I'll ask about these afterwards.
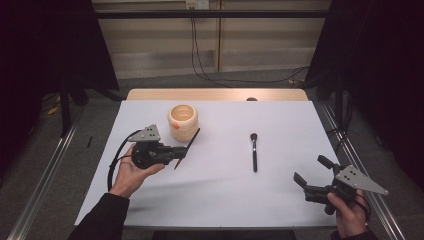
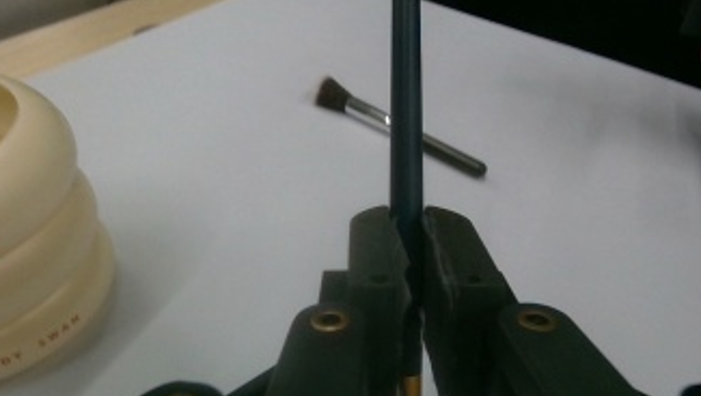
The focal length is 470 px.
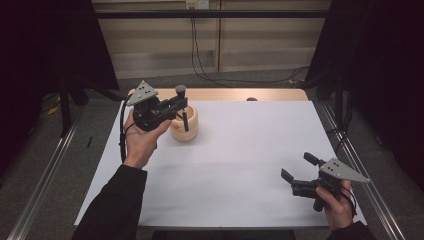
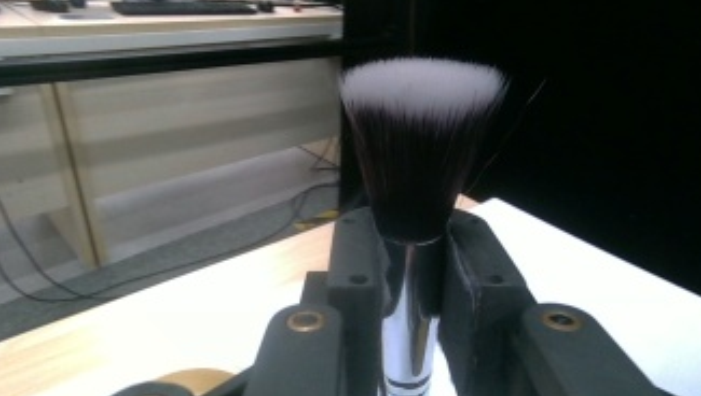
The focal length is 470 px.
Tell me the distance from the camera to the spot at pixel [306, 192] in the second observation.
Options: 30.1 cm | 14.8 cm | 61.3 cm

30.1 cm

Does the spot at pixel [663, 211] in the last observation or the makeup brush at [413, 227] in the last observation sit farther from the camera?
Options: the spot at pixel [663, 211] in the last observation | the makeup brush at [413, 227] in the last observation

the spot at pixel [663, 211] in the last observation

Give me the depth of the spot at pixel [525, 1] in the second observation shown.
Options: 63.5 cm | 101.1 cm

101.1 cm

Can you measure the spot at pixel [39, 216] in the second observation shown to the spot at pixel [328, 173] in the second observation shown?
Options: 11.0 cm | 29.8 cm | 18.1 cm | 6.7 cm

18.1 cm

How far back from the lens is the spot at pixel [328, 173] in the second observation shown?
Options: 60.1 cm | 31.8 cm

31.8 cm

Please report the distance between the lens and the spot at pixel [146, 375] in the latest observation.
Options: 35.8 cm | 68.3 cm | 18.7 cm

35.8 cm

